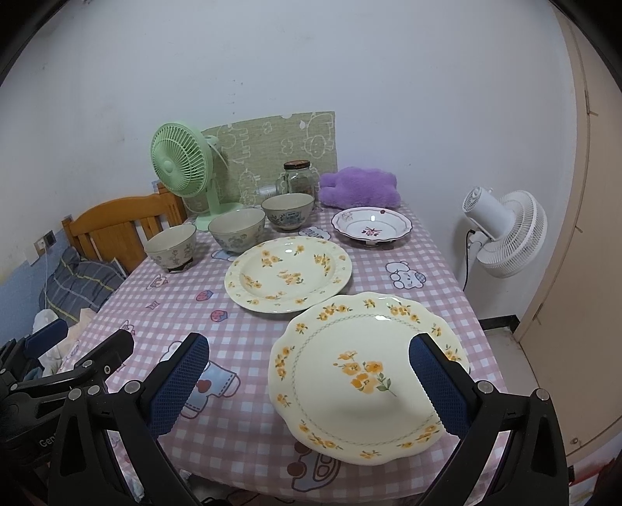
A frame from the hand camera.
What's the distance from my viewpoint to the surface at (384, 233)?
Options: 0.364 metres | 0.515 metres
0.515 metres

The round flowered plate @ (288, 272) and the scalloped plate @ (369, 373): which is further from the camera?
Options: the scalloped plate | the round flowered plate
the round flowered plate

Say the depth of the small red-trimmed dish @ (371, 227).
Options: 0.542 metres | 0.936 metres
0.542 metres

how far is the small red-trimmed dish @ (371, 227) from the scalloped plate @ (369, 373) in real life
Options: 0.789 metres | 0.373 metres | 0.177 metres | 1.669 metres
0.373 metres

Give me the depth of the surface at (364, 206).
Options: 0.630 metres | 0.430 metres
0.630 metres

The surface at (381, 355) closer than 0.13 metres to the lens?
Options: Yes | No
No

